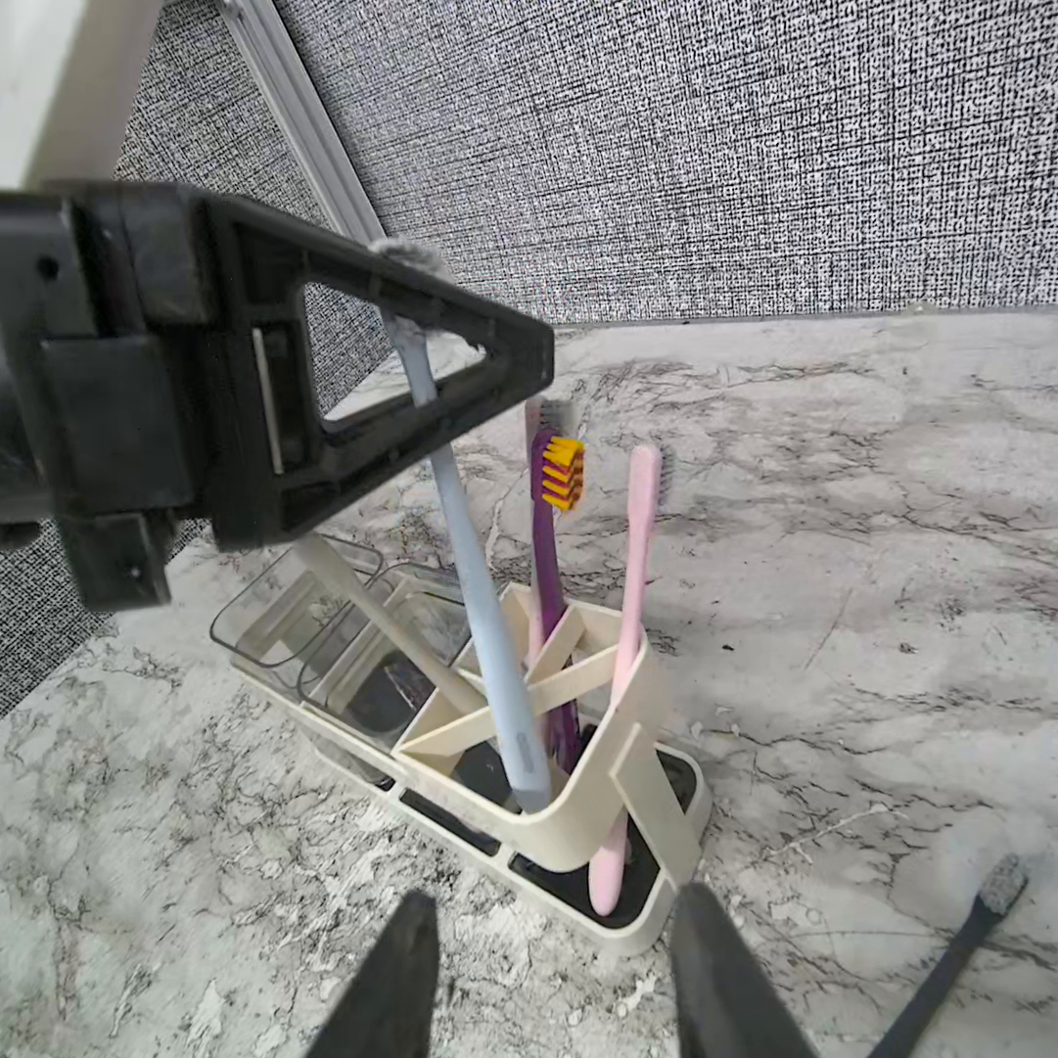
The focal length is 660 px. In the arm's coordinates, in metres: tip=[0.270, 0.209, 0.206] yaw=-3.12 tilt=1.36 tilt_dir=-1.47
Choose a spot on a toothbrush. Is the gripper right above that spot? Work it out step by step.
Toothbrush: at (524, 754)
Spot straight below the gripper: below the picture
Gap right in the picture ≈ -0.034 m
Gap up in the picture ≈ 0.076 m
Picture right, in the arm's axes = (cos(yaw), sin(yaw)) = (cos(-3.12), sin(-3.12)) = (-1.000, -0.022)
Picture up, in the arm's axes = (-sin(yaw), cos(yaw)) = (0.022, -1.000)
Move = gap right × picture right + gap up × picture up = -0.034 × (-1.000, -0.022) + 0.076 × (0.022, -1.000) = (0.036, -0.075) m
New position = tip + move = (0.270, 0.209) + (0.036, -0.075) = (0.306, 0.134) m
Length of the move = √(0.036² + (-0.075)²) = 0.083 m
Lined up (within 0.02 m)? 0.083 ≥ 0.02, so no
